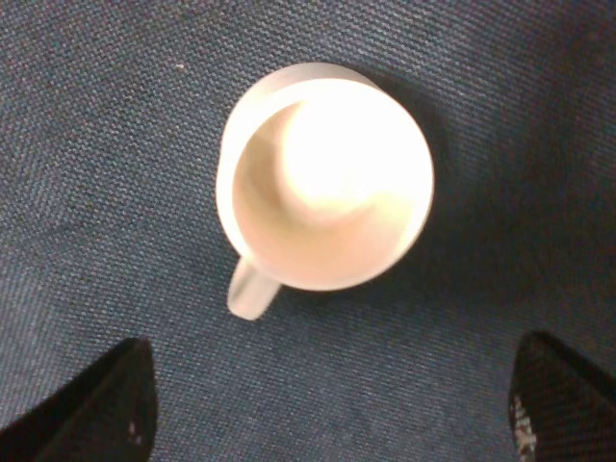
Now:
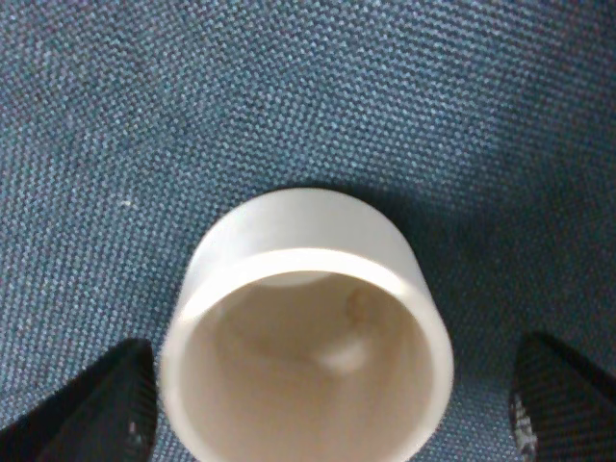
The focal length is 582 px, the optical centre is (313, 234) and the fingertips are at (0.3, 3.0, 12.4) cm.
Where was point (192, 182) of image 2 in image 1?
[233, 54]
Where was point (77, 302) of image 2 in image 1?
[127, 152]
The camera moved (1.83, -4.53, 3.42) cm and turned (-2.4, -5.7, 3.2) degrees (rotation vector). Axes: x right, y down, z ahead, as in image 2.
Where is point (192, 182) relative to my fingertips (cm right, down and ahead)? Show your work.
In image 1: (233, 54)
Lens distortion: small
With the camera's turn undone = (233, 54) rotated by (2.4, 5.7, -3.2) degrees = (280, 32)
Parallax in y = 32 - 182 = -150 px
Pixels from centre = 32 - 234 = -202 px
Depth = (focal length × move down - pixels from centre × move ahead) / parallax = (582 × (-4.53) - (-202) × 3.42) / (-150) = (-2636.46 - (-690.84)) / (-150) = -1945.62 / (-150) = 13.0 cm
Right of the camera = (x - centre x) × depth / focal length = (192 - 313) × 13.0 / 582 = -2.7 cm
Down from the camera = (y - centre y) × depth / focal length = (182 - 234) × 13.0 / 582 = -1.2 cm
Offset = (right, down, depth) - fingertips = (-2.7, -1.2, 13.0) - (0.3, 3.0, 12.4) = (-3.0, -4.2, 0.6) cm
Between the fingers? no
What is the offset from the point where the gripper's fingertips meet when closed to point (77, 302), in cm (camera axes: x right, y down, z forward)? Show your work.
In image 1: (127, 152)
Lens distortion: small
With the camera's turn undone = (127, 152) rotated by (2.4, 5.7, -3.2) degrees = (183, 138)
Parallax in y = 138 - 302 = -164 px
Pixels from centre = 138 - 234 = -96 px
Depth = (focal length × move down - pixels from centre × move ahead) / parallax = (582 × (-4.53) - (-96) × 3.42) / (-164) = (-2636.46 - (-328.32)) / (-164) = -2308.14 / (-164) = 14.1 cm
Right of the camera = (x - centre x) × depth / focal length = (77 - 313) × 14.1 / 582 = -5.7 cm
Down from the camera = (y - centre y) × depth / focal length = (302 - 234) × 14.1 / 582 = 1.6 cm
Offset = (right, down, depth) - fingertips = (-5.7, 1.6, 14.1) - (0.3, 3.0, 12.4) = (-6.0, -1.4, 1.7) cm
Between the fingers? no
